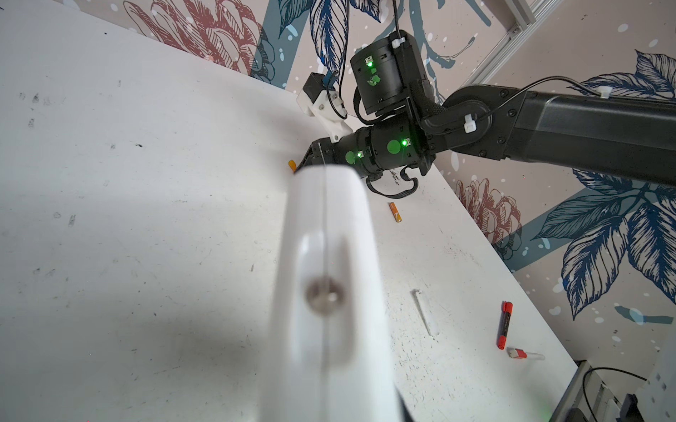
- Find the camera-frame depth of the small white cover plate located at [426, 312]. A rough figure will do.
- Roughly 0.38 meters.
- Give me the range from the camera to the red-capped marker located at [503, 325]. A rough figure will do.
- Approximately 0.48 meters.
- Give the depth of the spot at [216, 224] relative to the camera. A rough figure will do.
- Depth: 0.28 meters.
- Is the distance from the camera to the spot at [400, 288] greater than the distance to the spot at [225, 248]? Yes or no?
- yes
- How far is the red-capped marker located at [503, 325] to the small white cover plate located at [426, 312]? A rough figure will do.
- About 0.21 meters apart.
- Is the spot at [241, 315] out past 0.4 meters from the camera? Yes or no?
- no
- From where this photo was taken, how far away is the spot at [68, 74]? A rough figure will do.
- Somewhere near 0.28 meters.
